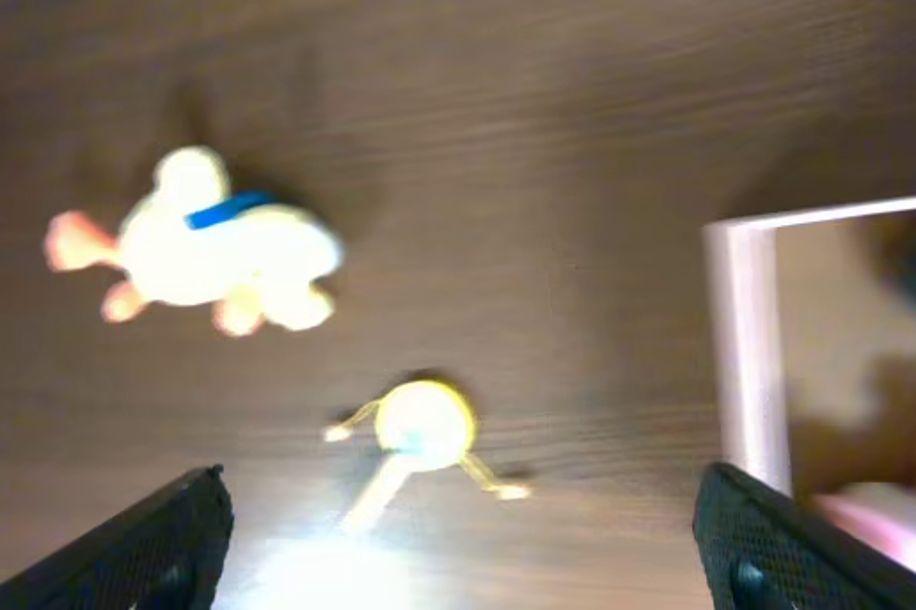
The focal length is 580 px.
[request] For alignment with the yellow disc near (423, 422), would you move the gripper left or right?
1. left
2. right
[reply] 1.
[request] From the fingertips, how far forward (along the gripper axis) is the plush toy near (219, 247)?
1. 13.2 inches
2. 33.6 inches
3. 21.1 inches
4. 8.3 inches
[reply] 4.
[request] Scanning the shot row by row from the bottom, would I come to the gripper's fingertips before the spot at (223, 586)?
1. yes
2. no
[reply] 2.
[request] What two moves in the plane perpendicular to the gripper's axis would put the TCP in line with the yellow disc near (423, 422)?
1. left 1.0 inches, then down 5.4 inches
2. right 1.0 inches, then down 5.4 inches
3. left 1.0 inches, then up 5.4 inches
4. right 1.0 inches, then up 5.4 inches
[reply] 1.
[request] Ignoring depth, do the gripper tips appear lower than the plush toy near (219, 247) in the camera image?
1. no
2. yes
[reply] 2.
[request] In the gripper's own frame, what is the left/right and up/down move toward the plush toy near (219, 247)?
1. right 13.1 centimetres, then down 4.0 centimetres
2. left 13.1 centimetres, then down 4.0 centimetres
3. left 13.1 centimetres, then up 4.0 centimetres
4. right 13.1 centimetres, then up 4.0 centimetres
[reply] 2.
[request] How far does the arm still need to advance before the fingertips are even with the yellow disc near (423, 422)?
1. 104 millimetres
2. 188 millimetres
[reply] 2.
